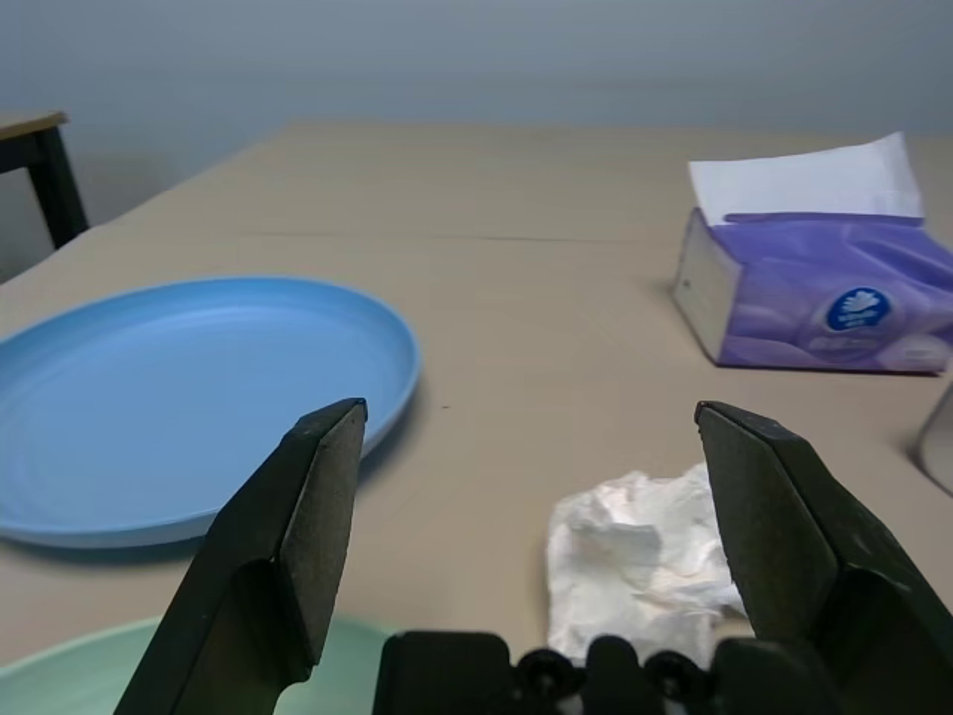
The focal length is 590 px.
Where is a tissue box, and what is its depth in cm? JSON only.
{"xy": [819, 291], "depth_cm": 27.4}
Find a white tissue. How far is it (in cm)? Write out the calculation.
Position in the image: (868, 178)
Opposite edges: (699, 204), (911, 174)
Apparent size = sqrt((911 - 699)^2 + (204 - 174)^2) = 214 px
Real size: about 10.9 cm
Distance = focal length * real size / apparent size = 590 * 10.9 / 214 = 30.1 cm
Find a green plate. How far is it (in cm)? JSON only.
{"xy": [78, 678], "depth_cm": 14.4}
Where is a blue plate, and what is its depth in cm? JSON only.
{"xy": [146, 401], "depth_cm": 25.3}
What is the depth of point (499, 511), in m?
0.21
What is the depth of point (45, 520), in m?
0.19
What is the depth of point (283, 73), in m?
1.14
